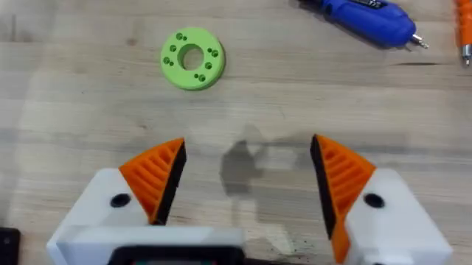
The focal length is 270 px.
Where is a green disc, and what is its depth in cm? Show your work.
Pixel: (192, 37)
Opposite edges: (170, 36), (215, 81)
Apparent span = sqrt((215 - 170)^2 + (81 - 36)^2) = 64 px
Physical span ≈ 9.1 cm
Depth = focal length * physical span / apparent span = 270 * 9.1 / 64 = 38.4 cm
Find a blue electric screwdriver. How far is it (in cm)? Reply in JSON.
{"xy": [376, 18], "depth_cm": 33.4}
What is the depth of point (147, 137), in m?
0.400
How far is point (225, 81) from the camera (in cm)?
39.0
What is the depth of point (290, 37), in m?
0.383
